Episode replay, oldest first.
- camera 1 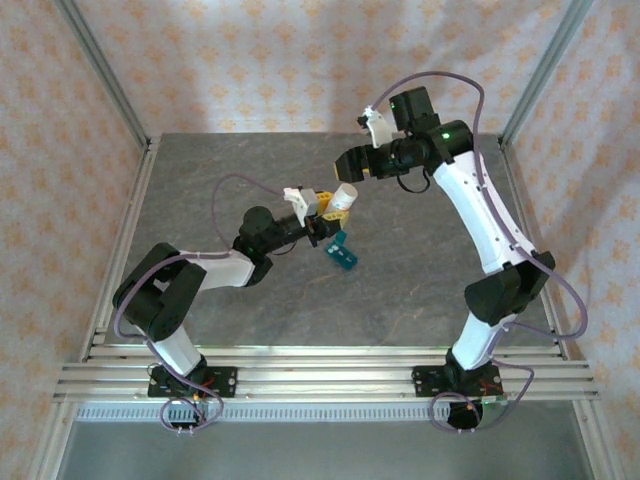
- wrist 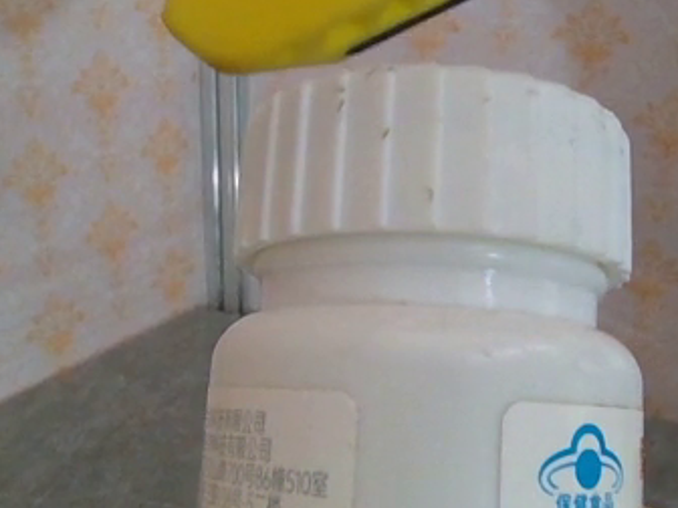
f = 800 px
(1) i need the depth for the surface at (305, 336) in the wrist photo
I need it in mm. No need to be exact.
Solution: 65
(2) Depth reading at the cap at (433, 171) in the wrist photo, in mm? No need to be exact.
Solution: 64
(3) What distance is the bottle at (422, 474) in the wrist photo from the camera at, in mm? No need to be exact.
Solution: 59
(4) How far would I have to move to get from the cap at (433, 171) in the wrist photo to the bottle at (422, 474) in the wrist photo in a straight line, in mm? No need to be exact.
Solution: 24
